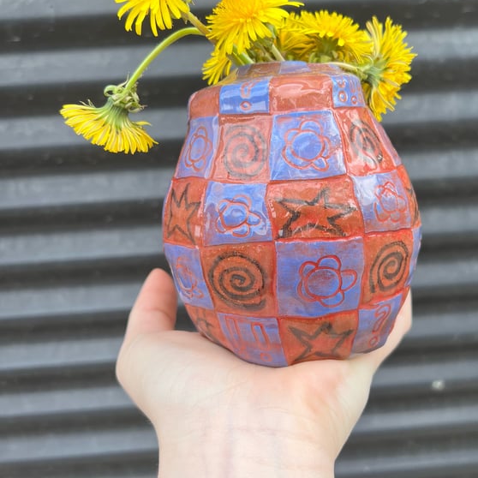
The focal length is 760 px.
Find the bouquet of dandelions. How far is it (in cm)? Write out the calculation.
Location: (236, 38)
Endpoints: (61, 110), (405, 33)
Apparent size = √((405 - 61)² + (110 - 33)²) = 353 px
Real size ≈ 12.7 cm
Distance from the camera = focal length · real size / apparent size = 760 · 12.7 / 353 = 27.3 cm
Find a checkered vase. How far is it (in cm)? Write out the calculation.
Location: (289, 216)
Endpoints: (269, 64), (307, 360)
Apparent size = √((307 - 269)² + (360 - 64)²) = 298 px
Real size ≈ 10.3 cm
Distance from the camera = focal length · real size / apparent size = 760 · 10.3 / 298 = 26.3 cm
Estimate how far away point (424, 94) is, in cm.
37.3
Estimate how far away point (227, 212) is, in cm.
25.7
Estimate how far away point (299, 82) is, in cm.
26.5
